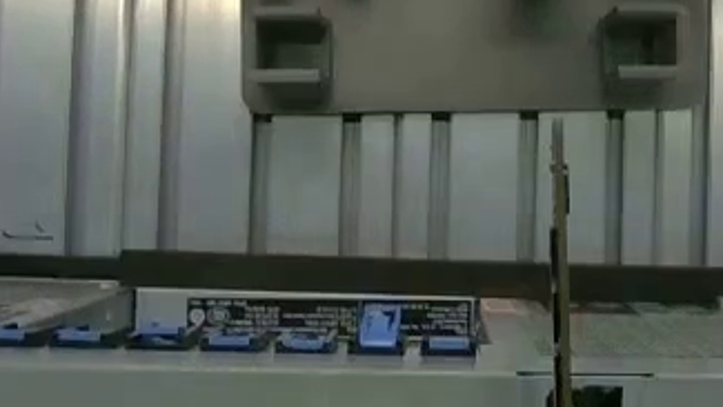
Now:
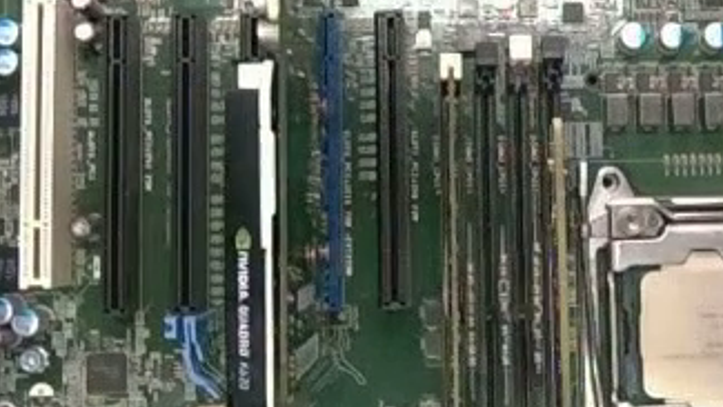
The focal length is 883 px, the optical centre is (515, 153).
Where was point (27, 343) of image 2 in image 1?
out of view
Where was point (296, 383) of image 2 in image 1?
out of view
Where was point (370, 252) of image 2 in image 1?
out of view
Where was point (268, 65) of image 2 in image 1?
out of view
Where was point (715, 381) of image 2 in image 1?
out of view
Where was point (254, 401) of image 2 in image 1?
out of view
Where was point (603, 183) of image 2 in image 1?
out of view
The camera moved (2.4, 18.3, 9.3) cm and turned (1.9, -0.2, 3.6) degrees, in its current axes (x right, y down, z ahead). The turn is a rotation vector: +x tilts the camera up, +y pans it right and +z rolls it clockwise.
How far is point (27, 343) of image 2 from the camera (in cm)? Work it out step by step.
In image 1: out of view, so can't triangulate
Depth by eye ≈ 26.2 cm
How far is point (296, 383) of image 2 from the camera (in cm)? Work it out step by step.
In image 1: out of view, so can't triangulate
Depth by eye ≈ 20.7 cm
